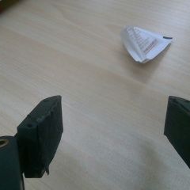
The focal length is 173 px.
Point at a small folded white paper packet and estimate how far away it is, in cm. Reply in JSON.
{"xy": [144, 43], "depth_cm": 16.5}
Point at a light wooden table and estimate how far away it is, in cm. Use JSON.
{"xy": [81, 79], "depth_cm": 15.7}
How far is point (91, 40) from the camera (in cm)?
18.7
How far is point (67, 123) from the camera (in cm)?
13.2
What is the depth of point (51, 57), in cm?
17.4
